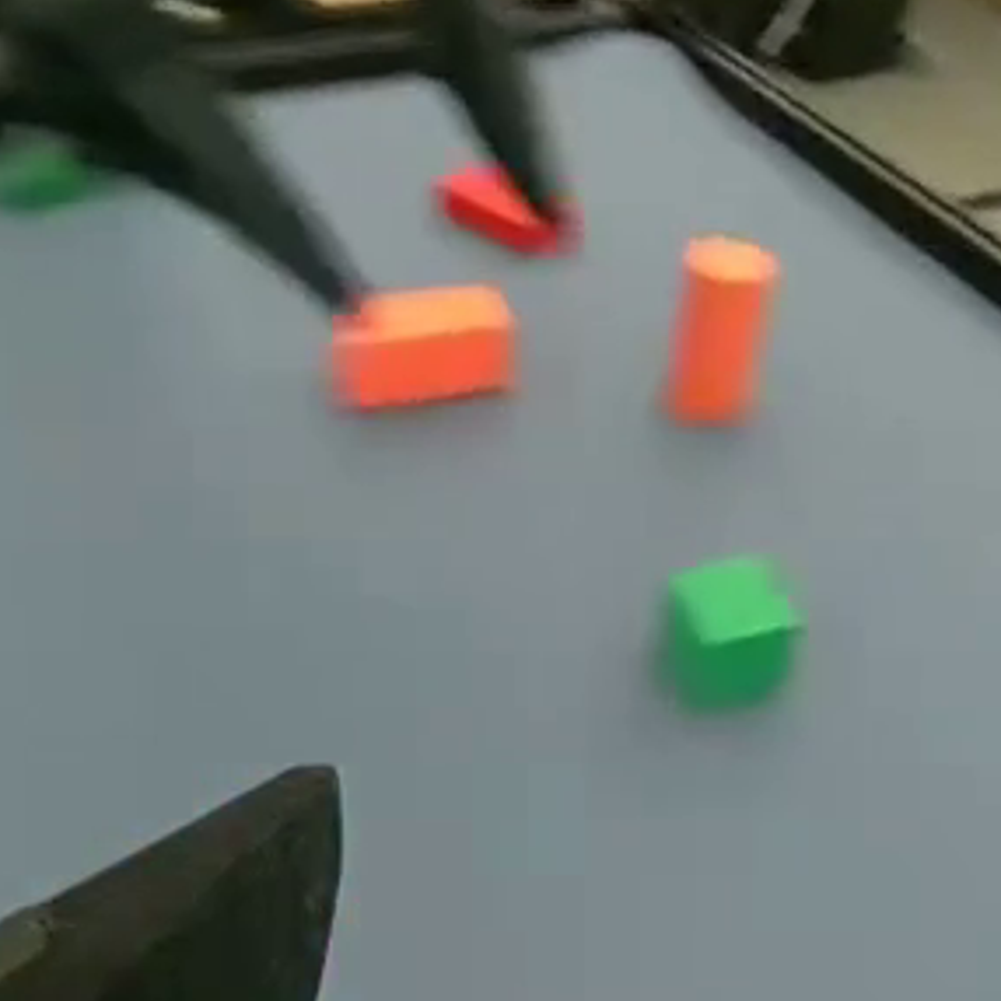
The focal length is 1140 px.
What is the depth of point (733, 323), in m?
0.393
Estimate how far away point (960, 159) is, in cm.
240.2
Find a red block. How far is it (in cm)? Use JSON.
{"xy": [463, 194], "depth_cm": 49.8}
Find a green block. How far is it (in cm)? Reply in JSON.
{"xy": [736, 621], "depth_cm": 31.5}
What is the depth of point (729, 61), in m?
0.627
